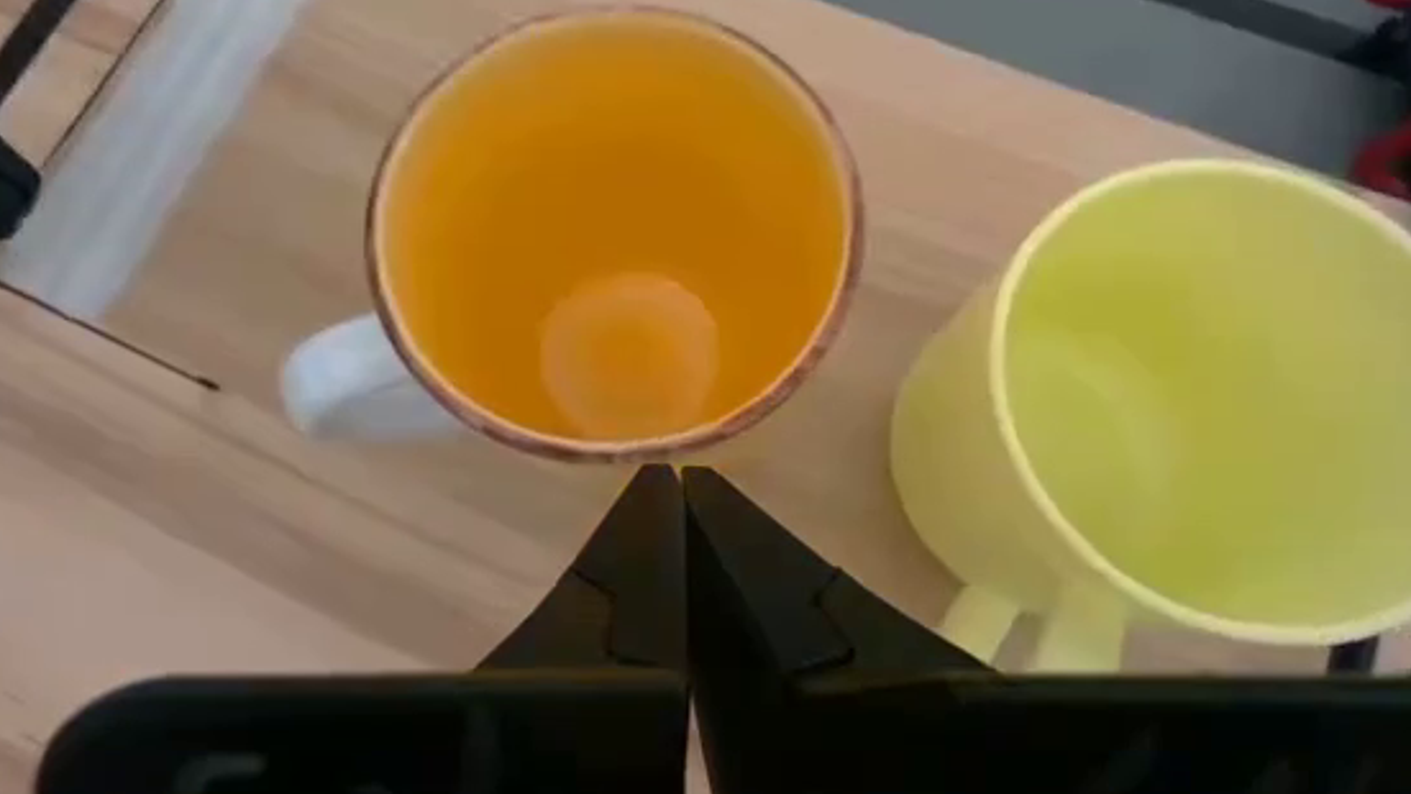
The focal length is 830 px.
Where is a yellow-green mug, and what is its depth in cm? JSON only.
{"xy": [1166, 418], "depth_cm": 20.5}
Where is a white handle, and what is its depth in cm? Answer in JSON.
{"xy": [352, 393], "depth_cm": 16.3}
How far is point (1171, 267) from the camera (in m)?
0.18
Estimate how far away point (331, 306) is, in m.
0.26
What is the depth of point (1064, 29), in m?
1.34
